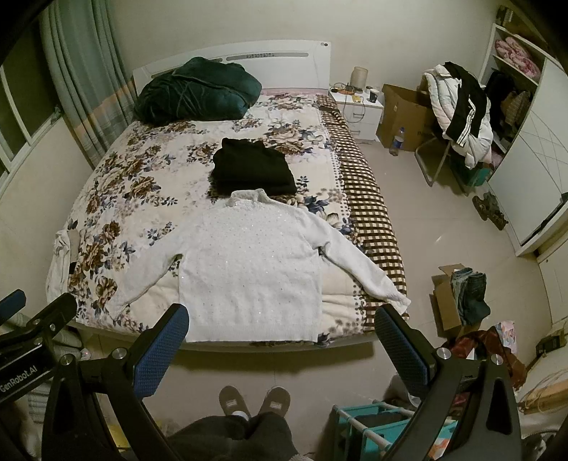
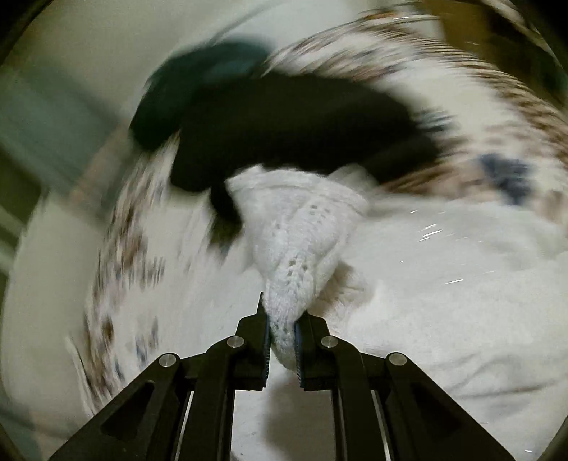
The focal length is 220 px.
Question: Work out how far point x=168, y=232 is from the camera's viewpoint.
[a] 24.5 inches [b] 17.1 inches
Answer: [b] 17.1 inches

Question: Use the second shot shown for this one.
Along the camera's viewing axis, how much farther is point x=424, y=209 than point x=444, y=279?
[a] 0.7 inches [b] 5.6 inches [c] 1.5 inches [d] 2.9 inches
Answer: [c] 1.5 inches

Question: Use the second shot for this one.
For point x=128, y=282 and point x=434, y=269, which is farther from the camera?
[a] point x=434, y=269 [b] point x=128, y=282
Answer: [b] point x=128, y=282

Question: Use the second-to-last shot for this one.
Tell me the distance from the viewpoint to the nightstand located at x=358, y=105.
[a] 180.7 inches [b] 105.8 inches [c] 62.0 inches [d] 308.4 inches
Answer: [c] 62.0 inches

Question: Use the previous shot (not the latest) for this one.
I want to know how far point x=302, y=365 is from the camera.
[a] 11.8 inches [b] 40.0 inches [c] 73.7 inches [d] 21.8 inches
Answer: [b] 40.0 inches

